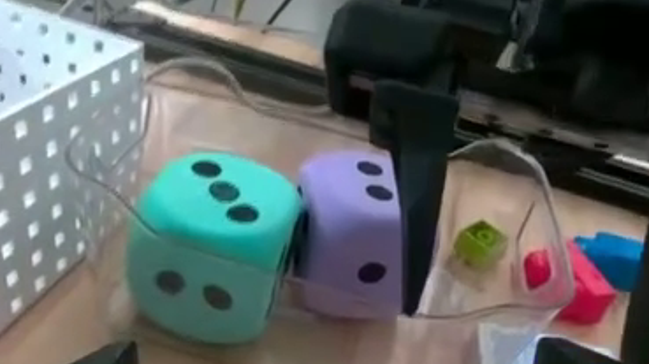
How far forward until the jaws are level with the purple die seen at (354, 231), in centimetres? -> That'd be 21.4 centimetres.
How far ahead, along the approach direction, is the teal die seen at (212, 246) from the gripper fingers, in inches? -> Estimated 6.9 inches.
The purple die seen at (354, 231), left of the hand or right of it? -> It's right for the purple die seen at (354, 231).
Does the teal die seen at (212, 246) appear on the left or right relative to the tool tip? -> Left.
